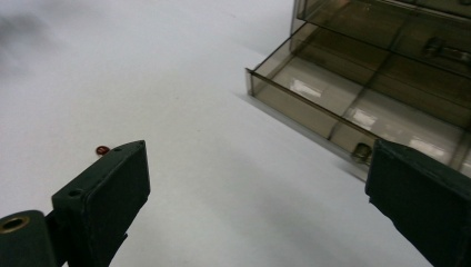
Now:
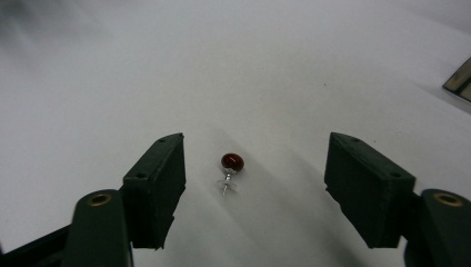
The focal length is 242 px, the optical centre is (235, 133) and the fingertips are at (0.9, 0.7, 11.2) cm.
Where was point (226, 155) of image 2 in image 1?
[98, 147]
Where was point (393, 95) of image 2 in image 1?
[217, 100]
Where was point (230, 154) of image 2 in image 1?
[101, 146]
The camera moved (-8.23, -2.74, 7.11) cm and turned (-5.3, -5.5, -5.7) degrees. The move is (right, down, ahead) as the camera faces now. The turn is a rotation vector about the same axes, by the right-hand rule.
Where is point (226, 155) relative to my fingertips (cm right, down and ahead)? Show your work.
Match in image 1: (98, 147)
Lens distortion: small
Without the rotation = (98, 147) rotated by (5.3, 5.5, 5.7) degrees = (127, 113)
Shift in x = 127 − 226 = -99 px
Pixels from centre = 127 − 235 = -108 px
Depth = (focal length × move right − pixels from centre × move ahead) / shift = (242 × (-8.23) − (-108) × 7.11) / (-99) = (-1991.66 − (-767.88)) / (-99) = -1223.78 / (-99) = 12.4 cm
Right of the camera = (x − centre x) × depth / focal length = (226 − 235) × 12.4 / 242 = -0.5 cm
Down from the camera = (y − centre y) × depth / focal length = (155 − 133) × 12.4 / 242 = 1.1 cm
Offset = (right, down, depth) − fingertips = (-0.5, 1.1, 12.4) − (0.9, 0.7, 11.2) = (-1.4, 0.4, 1.2) cm
Between the fingers? maybe
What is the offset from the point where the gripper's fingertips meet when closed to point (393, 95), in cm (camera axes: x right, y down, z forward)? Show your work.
Match in image 1: (217, 100)
Lens distortion: small
Without the rotation = (217, 100) rotated by (5.3, 5.5, 5.7) degrees = (245, 76)
Shift in x = 245 − 393 = -148 px
Pixels from centre = 245 − 235 = 10 px
Depth = (focal length × move right − pixels from centre × move ahead) / shift = (242 × (-8.23) − 10 × 7.11) / (-148) = (-1991.66 − 71.1) / (-148) = -2062.76 / (-148) = 13.9 cm
Right of the camera = (x − centre x) × depth / focal length = (393 − 235) × 13.9 / 242 = 9.1 cm
Down from the camera = (y − centre y) × depth / focal length = (95 − 133) × 13.9 / 242 = -2.2 cm
Offset = (right, down, depth) − fingertips = (9.1, -2.2, 13.9) − (0.9, 0.7, 11.2) = (8.2, -2.9, 2.7) cm
Between the fingers? no
